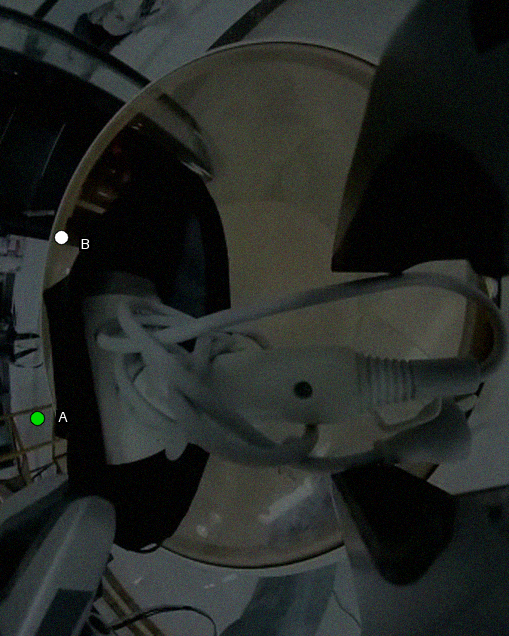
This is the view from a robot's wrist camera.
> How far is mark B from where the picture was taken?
34.6 cm
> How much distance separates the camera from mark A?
96.1 cm
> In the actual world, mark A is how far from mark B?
143.4 cm
